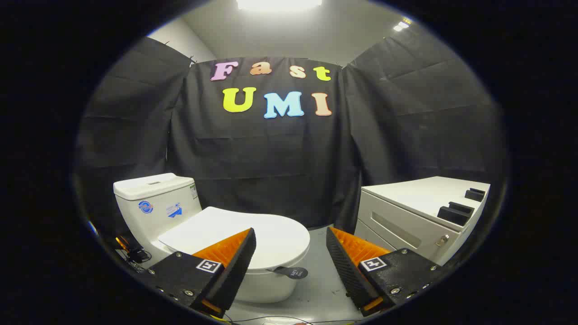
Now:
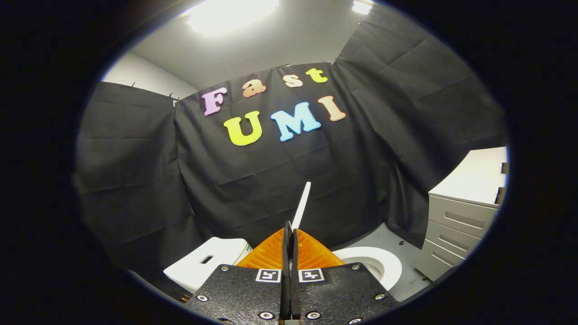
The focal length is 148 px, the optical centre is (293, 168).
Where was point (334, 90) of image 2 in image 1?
[332, 90]
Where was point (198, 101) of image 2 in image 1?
[211, 68]
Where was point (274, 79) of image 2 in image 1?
[282, 66]
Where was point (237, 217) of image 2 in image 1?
[200, 172]
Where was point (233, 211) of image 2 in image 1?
[199, 166]
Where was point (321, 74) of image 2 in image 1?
[327, 73]
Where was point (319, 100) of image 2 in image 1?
[313, 94]
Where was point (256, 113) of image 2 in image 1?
[254, 89]
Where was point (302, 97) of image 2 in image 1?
[299, 87]
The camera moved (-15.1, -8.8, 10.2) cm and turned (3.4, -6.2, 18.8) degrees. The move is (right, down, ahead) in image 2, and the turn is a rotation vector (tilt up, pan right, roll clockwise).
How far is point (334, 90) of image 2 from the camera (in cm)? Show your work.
Same point in image 1: (332, 90)
Lens distortion: too large to triangulate
Estimated depth ≈ 111.4 cm
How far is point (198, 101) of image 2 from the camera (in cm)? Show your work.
Same point in image 1: (211, 68)
Lens distortion: too large to triangulate
Estimated depth ≈ 103.5 cm
